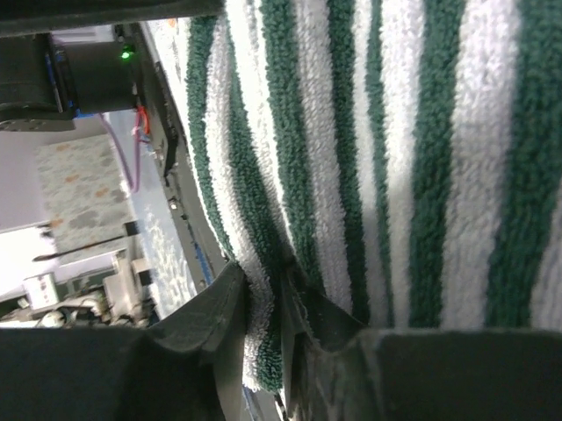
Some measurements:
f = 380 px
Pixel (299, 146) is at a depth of 9.3 centimetres.
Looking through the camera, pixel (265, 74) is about 9.1 centimetres away.
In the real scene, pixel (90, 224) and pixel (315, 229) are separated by 232.8 centimetres, point to point.
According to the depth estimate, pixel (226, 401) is 7.0 centimetres from the camera.
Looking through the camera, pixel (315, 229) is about 10.0 centimetres away.
